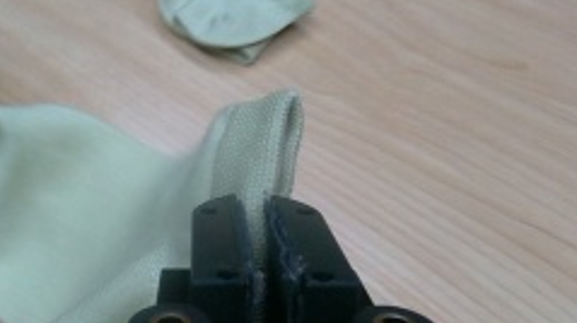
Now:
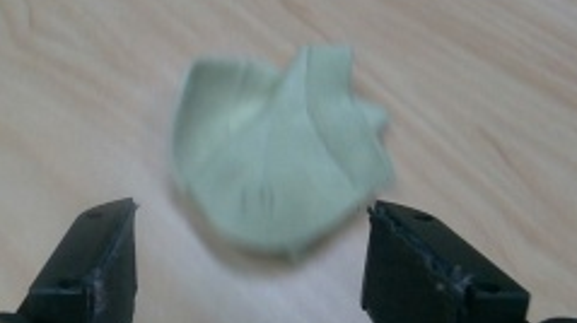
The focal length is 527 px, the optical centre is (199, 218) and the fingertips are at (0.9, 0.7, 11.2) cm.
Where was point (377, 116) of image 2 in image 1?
out of view
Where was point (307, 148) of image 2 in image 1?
out of view
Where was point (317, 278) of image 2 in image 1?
[266, 71]
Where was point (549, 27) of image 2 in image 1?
out of view
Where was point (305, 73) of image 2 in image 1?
out of view
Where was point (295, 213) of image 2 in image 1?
[247, 27]
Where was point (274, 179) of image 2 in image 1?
[232, 10]
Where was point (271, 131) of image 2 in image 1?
out of view
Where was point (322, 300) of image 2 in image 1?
[271, 82]
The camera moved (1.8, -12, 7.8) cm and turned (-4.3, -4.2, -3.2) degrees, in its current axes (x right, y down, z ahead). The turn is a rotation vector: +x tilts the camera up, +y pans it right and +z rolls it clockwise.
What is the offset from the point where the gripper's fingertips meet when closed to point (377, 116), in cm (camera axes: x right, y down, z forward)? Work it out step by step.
Same point in image 1: out of view, so can't triangulate
Depth by eye ≈ 21.6 cm
Right of the camera = (x - centre x) × depth / focal length = (377 - 199) × 21.6 / 527 = 7.3 cm
Down from the camera = (y - centre y) × depth / focal length = (116 - 218) × 21.6 / 527 = -4.2 cm
From the fingertips = (right, down, depth) - fingertips = (7.3, -4.2, 21.6) - (0.9, 0.7, 11.2) = (6.4, -4.9, 10.4) cm
Between the fingers? no
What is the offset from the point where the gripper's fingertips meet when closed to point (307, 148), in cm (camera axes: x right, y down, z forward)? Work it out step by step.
Same point in image 1: out of view, so can't triangulate
Depth by eye ≈ 20.5 cm
Right of the camera = (x - centre x) × depth / focal length = (307 - 199) × 20.5 / 527 = 4.2 cm
Down from the camera = (y - centre y) × depth / focal length = (148 - 218) × 20.5 / 527 = -2.7 cm
From the fingertips = (right, down, depth) - fingertips = (4.2, -2.7, 20.5) - (0.9, 0.7, 11.2) = (3.3, -3.4, 9.3) cm
Between the fingers? no
